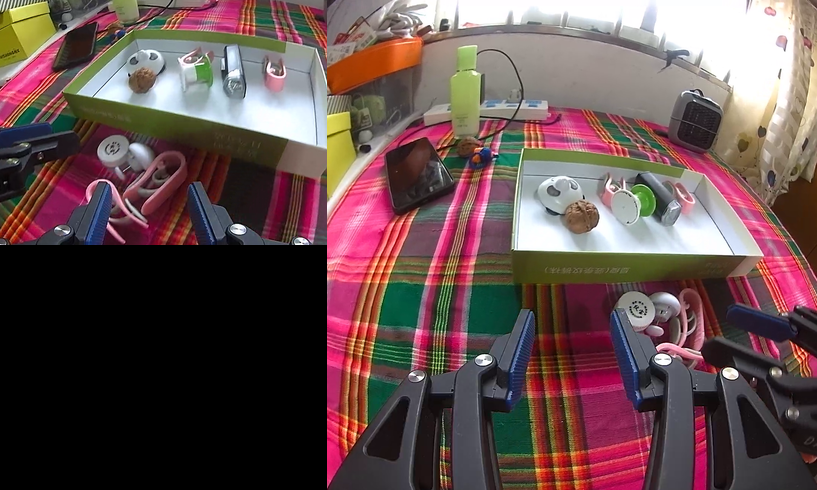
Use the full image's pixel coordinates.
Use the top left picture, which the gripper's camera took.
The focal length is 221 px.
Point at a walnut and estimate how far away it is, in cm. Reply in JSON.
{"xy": [143, 78], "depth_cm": 21.9}
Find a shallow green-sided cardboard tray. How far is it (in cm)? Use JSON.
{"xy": [309, 149], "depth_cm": 11.1}
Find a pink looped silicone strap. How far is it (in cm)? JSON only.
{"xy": [165, 185], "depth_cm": 13.9}
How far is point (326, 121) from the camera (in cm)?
13.1
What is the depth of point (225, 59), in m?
0.207
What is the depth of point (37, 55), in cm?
42.4
